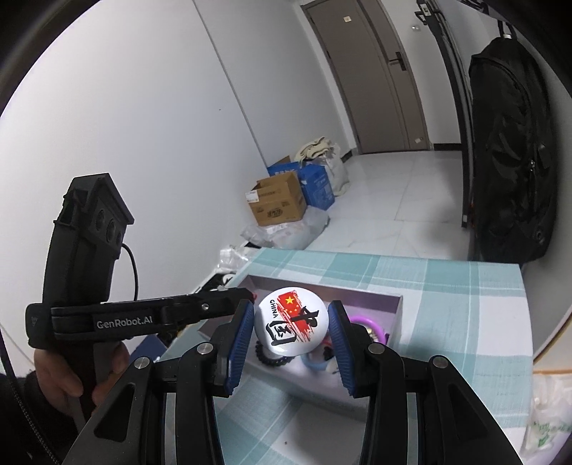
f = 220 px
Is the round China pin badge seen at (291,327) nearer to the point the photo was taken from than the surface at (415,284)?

yes

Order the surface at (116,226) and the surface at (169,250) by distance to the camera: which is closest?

the surface at (116,226)

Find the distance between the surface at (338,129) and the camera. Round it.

2.05 meters

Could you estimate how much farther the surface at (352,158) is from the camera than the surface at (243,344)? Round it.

2.14 meters

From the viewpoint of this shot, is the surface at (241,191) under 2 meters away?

yes

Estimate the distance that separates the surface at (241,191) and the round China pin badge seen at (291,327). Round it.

1.18 meters

